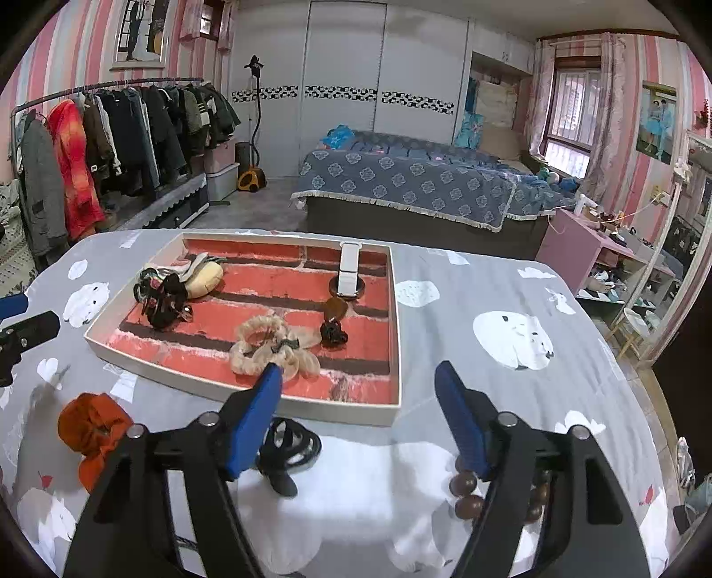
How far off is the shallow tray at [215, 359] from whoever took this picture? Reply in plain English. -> Its depth is about 231 mm.
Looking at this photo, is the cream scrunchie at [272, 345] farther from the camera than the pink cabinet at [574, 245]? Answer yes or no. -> No.
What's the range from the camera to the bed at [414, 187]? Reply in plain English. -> I'd estimate 1450 mm.
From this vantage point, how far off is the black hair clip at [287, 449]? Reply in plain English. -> That's 141 mm.
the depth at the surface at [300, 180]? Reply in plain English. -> The depth is 1408 mm.
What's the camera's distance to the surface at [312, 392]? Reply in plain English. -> Maybe 217 mm.
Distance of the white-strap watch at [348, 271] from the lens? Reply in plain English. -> Estimated at 311 mm.
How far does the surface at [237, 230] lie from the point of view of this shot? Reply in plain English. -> Roughly 446 mm.
